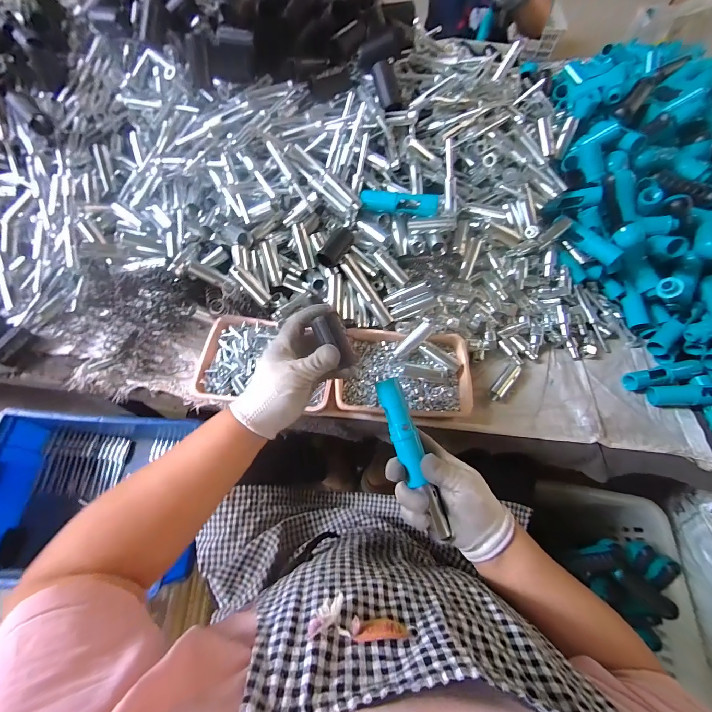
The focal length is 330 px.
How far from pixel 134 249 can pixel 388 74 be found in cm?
47.9

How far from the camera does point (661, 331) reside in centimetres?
56.0

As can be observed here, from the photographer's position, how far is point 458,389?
1.723ft

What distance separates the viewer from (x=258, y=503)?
56.0cm

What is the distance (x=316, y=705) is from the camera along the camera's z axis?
0.596 feet

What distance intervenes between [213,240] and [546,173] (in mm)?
562

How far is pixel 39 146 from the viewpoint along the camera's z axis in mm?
545

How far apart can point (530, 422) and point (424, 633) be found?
37.6 centimetres

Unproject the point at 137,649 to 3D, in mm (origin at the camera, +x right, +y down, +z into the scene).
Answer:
(-137, 184, 207)

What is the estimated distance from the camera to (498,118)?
0.553m

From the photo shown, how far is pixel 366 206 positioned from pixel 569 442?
488mm

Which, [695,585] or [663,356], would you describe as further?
[695,585]

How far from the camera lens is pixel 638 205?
1.810 ft

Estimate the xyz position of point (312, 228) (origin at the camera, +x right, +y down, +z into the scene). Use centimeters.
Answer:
(-7.2, -21.3, 55.6)

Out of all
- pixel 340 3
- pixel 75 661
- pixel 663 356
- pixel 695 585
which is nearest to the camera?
pixel 75 661

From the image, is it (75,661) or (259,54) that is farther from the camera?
(259,54)

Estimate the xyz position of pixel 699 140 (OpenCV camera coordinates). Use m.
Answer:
(0.607, -0.381, 0.586)

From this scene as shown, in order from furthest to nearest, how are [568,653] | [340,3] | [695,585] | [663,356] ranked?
[695,585] → [663,356] → [340,3] → [568,653]

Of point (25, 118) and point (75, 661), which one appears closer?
point (75, 661)

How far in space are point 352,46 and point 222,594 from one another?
0.869 meters

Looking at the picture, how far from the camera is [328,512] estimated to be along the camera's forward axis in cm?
60.3

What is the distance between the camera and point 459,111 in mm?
527

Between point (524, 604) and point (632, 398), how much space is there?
0.396 metres
